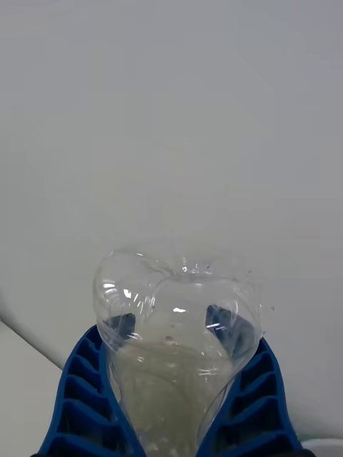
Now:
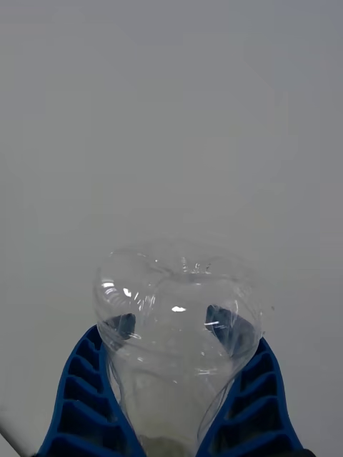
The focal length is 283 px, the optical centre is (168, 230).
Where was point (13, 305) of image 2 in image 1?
[53, 261]
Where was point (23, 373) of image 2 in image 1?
[62, 314]
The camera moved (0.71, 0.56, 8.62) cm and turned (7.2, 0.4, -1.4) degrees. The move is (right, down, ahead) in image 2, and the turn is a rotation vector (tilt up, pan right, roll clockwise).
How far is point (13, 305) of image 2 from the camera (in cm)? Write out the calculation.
Same point in image 1: (53, 261)
Lens distortion: small
Corrected for the turn = (53, 261) rotated by (-7.2, -0.4, 1.4) degrees = (47, 295)
Disparity in x = 47 − 13 = 34 px
Pixels from centre = 47 − 168 = -121 px
Depth = (focal length × move right − pixels from centre × move ahead) / disparity = (283 × 0.71 − (-121) × 8.62) / 34 = (200.93 − (-1043.02)) / 34 = 1243.95 / 34 = 36.6 cm
